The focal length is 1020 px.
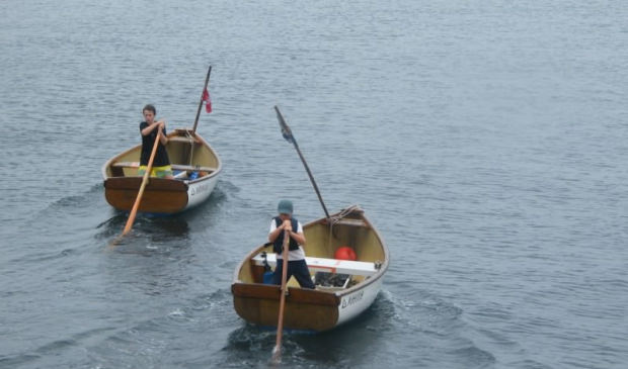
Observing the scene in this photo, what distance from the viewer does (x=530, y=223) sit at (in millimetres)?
30422

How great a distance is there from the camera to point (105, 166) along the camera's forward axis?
29.0 m

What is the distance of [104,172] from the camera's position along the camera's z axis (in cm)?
2848

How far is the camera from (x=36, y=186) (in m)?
32.4

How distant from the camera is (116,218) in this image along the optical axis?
2838cm

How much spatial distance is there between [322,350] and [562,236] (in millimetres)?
11870

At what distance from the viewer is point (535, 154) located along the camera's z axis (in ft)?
128

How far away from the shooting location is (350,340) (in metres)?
20.8

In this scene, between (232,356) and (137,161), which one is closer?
(232,356)

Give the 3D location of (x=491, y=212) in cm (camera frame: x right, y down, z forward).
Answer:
(549, 88, 3155)

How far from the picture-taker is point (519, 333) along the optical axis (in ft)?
73.0

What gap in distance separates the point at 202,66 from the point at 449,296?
36418 millimetres

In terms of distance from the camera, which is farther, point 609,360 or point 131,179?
point 131,179

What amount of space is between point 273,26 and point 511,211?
44.6 meters

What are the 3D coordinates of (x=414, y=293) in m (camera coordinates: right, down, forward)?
(2.38, 2.58, 24.08)

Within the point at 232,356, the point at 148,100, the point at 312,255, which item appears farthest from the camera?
the point at 148,100

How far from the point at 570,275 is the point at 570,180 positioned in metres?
9.84

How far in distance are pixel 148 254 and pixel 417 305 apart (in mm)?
6902

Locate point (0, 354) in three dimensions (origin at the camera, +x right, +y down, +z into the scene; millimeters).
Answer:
(-5950, 3230, 19391)

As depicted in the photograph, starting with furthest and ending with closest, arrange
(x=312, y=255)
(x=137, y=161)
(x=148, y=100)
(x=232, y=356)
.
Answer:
(x=148, y=100) > (x=137, y=161) > (x=312, y=255) > (x=232, y=356)

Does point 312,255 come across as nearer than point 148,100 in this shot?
Yes

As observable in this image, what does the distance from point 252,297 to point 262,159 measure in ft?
61.4

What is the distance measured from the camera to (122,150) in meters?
38.3
